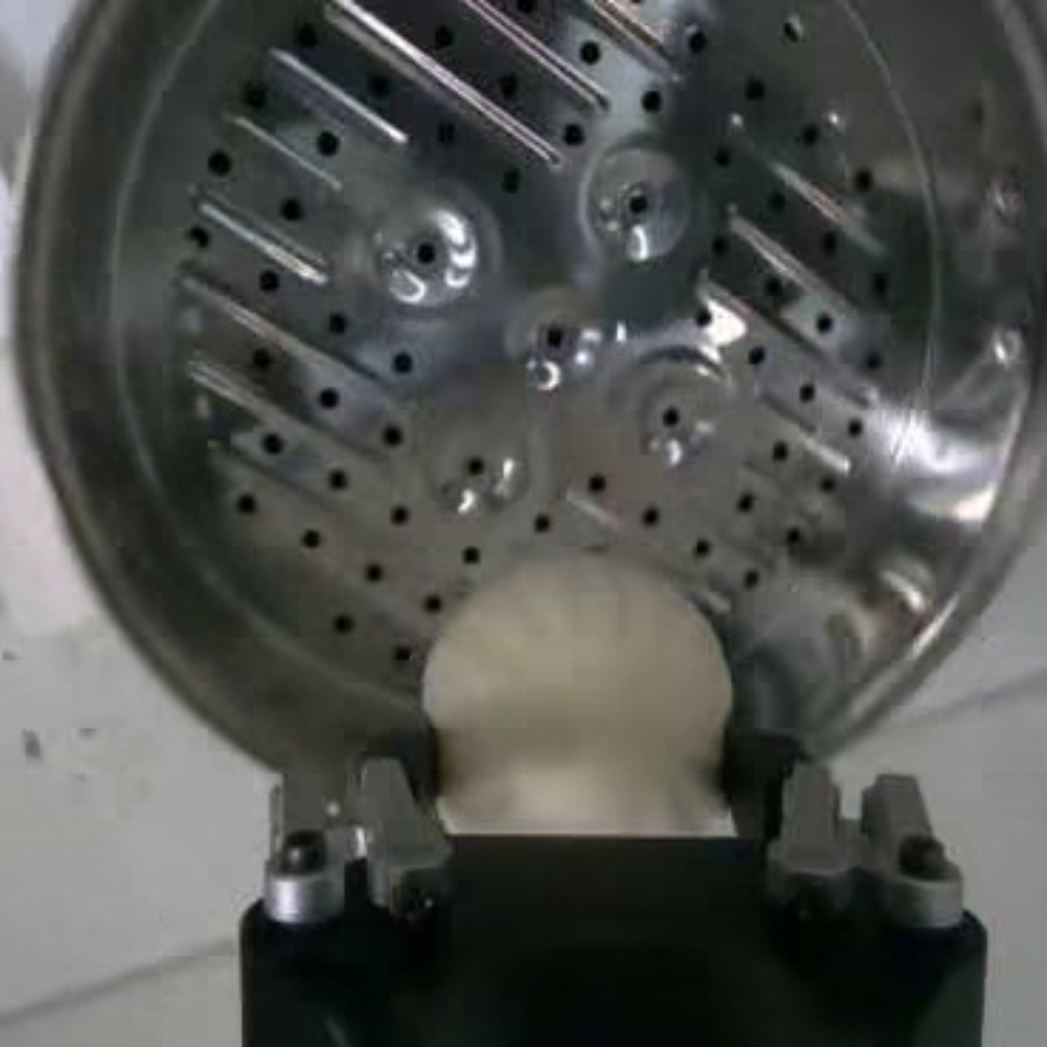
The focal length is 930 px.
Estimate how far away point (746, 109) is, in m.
0.306
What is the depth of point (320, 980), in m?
0.124
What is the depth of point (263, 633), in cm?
30.6
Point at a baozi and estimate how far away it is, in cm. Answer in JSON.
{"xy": [576, 698], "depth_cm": 22.1}
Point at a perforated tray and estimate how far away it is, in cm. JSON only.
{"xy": [556, 317], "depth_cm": 31.0}
